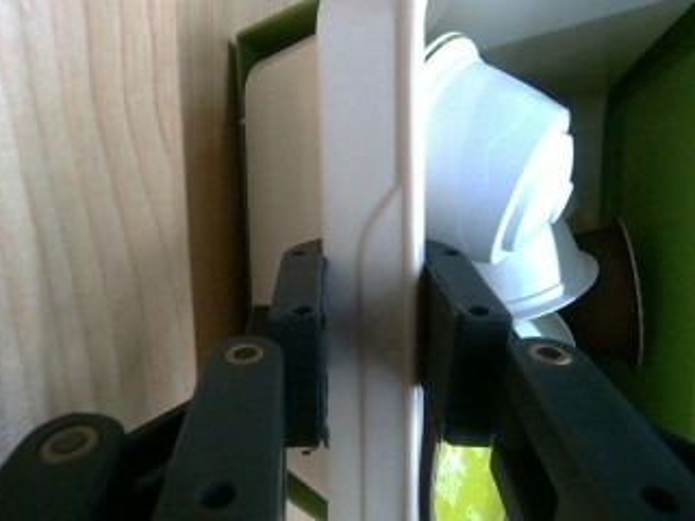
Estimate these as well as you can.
<question>What is the direct line distance between the drawer at 372,218 and the small brown capsule at 611,302, in millimeters? A rough figure will do. Digits only.</question>
<answer>102</answer>
<question>Seen from the camera, which is farther off, the point at 420,391 or the small brown capsule at 611,302?</question>
<answer>small brown capsule at 611,302</answer>
<question>Do you think the point at 276,192 or the drawer at 372,218 is closer to the camera?</question>
<answer>drawer at 372,218</answer>
